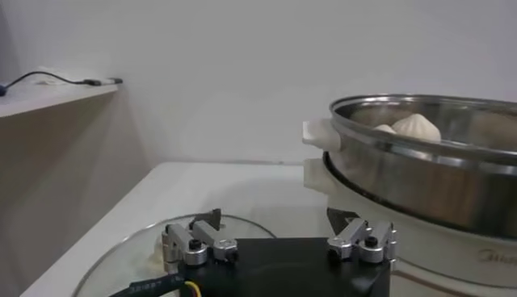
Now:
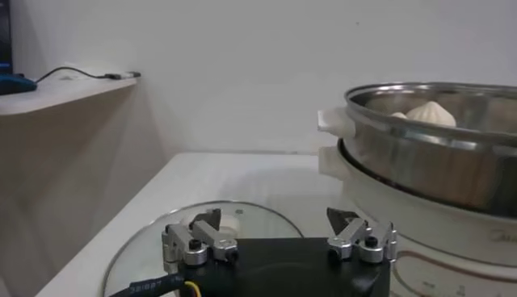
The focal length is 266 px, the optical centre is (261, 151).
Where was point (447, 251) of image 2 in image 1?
[434, 270]
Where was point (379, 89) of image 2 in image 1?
[365, 101]
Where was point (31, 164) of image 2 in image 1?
[2, 172]
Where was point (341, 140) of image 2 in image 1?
[326, 153]
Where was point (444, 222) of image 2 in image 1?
[431, 240]
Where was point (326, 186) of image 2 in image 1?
[312, 198]
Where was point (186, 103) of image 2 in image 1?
[169, 111]
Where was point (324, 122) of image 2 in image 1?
[309, 134]
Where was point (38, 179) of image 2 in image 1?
[9, 189]
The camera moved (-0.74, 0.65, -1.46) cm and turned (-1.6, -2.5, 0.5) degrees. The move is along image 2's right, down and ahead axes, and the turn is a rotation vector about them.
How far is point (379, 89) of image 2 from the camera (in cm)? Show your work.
Same point in image 1: (365, 101)
Lens distortion: small
Corrected for the turn = (365, 101) rotated by (1.6, 2.5, -0.5) degrees = (379, 91)
Disparity in y = 91 - 89 = 2 px, too small to triangulate
Depth ≈ 43.6 cm
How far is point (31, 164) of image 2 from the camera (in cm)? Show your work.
Same point in image 1: (2, 172)
Lens distortion: small
Corrected for the turn = (2, 172) rotated by (1.6, 2.5, -0.5) degrees = (24, 166)
Disparity in x = 24 - 31 = -7 px, too small to triangulate
Depth ≈ 83.4 cm
